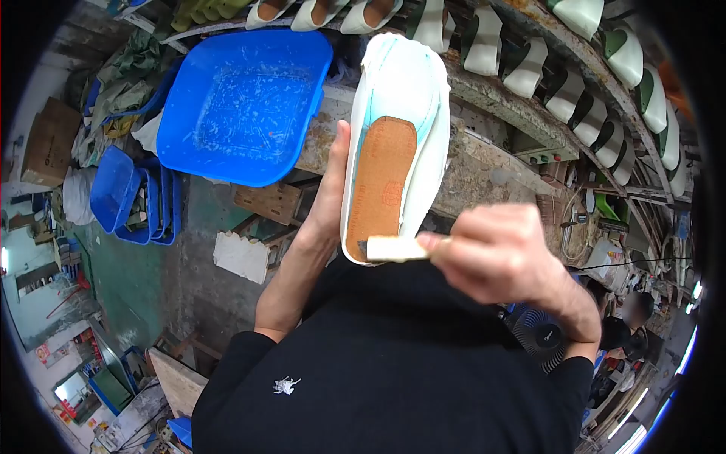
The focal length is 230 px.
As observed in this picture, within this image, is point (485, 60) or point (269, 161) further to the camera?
point (269, 161)

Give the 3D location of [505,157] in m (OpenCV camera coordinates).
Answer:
(0.563, -0.266, 0.708)

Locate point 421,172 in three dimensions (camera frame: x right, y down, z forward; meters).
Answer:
(0.066, -0.056, 0.220)

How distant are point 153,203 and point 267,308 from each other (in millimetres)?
1446

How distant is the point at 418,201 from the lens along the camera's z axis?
22.1 centimetres

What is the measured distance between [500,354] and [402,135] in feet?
0.989

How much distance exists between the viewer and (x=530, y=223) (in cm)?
15.1

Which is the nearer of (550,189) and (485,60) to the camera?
(485,60)

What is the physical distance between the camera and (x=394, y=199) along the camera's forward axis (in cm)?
21.8

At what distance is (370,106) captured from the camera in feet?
0.607

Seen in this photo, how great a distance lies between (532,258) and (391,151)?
0.502 feet

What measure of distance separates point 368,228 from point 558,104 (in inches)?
23.16

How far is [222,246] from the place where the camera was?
1059mm

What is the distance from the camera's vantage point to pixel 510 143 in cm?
69.6

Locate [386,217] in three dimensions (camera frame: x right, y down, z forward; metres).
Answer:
(0.030, -0.011, 0.222)

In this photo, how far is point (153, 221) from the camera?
111.2cm

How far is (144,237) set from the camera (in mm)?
1089

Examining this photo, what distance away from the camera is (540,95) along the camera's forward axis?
375 millimetres

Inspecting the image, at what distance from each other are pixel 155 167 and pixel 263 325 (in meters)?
1.751

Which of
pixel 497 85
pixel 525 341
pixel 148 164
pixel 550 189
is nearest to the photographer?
pixel 497 85

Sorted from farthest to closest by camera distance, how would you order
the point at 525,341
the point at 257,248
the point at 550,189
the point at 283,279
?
the point at 257,248
the point at 550,189
the point at 525,341
the point at 283,279

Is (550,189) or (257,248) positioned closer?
(550,189)

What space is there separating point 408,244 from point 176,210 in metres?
1.811
